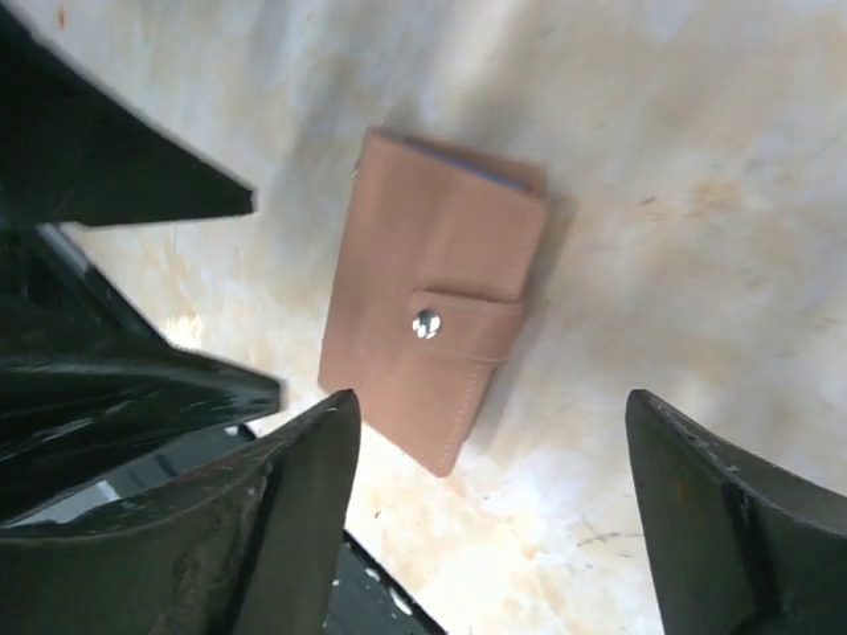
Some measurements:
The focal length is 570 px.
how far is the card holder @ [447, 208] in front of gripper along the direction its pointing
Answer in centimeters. Approximately 6.9 cm
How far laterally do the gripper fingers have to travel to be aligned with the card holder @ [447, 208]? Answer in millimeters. Left 16 mm
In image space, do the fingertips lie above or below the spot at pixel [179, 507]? Above
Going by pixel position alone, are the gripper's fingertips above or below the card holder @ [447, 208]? Below
